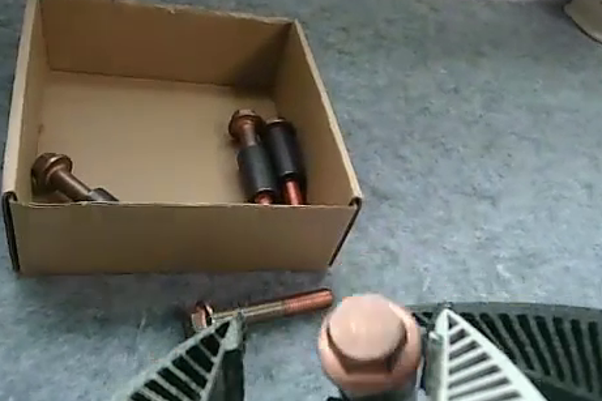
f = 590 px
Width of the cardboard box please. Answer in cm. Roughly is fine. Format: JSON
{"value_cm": 15}

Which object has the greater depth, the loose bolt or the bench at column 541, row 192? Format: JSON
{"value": "bench"}

